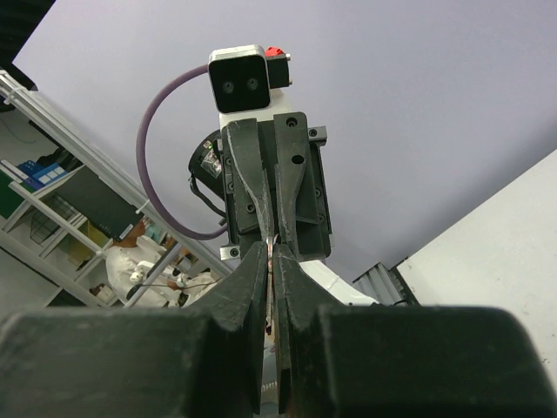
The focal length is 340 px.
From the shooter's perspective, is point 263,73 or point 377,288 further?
point 377,288

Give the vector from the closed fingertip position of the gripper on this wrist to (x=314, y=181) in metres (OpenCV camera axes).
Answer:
(0.030, -0.037, 0.093)

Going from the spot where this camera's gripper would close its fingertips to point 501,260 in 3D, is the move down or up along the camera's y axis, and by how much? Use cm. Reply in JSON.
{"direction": "down", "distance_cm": 8.4}

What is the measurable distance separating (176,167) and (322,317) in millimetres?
771

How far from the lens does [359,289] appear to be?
891mm

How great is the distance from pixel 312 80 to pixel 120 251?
4.052ft

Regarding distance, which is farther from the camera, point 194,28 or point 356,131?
point 356,131

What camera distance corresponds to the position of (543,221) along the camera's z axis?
25.53 inches

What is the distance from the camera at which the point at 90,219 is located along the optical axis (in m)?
0.87

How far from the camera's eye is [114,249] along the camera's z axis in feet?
5.12

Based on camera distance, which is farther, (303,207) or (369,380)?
(303,207)

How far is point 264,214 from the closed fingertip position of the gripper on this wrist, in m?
0.03

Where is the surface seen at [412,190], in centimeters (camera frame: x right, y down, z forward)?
(32.9, -4.3, 82.5)

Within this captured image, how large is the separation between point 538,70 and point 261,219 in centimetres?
84.8

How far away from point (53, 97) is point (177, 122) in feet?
0.84

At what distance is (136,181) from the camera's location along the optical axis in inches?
30.37

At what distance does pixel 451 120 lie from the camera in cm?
76.2

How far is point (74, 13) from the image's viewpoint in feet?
2.11

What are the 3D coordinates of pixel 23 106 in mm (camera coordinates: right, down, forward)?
(-496, -198, 664)

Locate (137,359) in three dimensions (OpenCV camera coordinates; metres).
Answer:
(-0.012, 0.014, 0.030)

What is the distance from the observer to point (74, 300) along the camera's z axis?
2.87 metres

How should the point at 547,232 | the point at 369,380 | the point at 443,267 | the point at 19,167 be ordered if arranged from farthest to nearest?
the point at 19,167 > the point at 443,267 > the point at 547,232 > the point at 369,380

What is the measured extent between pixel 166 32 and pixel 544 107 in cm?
82.9

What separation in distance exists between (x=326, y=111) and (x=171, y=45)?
1.122 feet

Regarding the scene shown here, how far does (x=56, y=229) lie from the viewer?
2656 millimetres

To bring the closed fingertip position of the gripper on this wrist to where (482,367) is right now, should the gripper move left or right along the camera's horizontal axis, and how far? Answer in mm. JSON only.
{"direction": "right", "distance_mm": 21}

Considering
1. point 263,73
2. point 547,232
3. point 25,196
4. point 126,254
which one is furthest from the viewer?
point 25,196
